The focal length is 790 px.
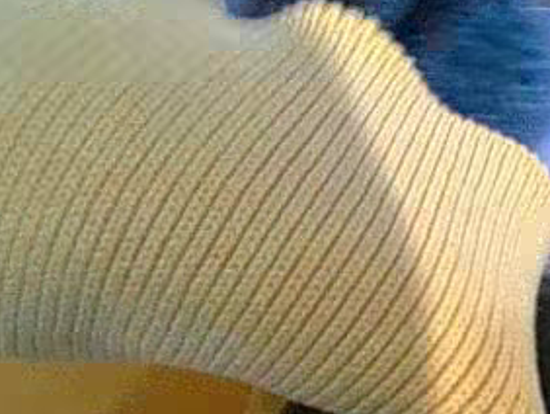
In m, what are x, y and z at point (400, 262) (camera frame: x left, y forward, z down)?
(-0.009, 0.056, 0.004)

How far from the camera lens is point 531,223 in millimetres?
65

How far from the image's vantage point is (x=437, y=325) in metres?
0.055

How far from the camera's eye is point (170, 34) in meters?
0.066

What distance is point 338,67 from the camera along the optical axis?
6.3cm

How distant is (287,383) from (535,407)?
0.061ft

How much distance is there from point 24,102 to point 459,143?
0.034 meters

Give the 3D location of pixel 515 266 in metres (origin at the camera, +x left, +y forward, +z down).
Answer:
(-0.019, 0.062, 0.005)

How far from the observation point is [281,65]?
64 mm

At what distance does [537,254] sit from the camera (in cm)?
6.4

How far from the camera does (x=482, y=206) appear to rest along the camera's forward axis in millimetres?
62

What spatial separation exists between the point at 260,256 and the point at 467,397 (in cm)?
1.8

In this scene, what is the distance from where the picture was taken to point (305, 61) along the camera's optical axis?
0.209ft

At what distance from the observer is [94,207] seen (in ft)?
0.193

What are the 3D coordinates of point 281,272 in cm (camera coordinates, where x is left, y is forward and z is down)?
(-0.1, 5.7, 0.5)

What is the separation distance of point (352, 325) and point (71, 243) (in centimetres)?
2.1
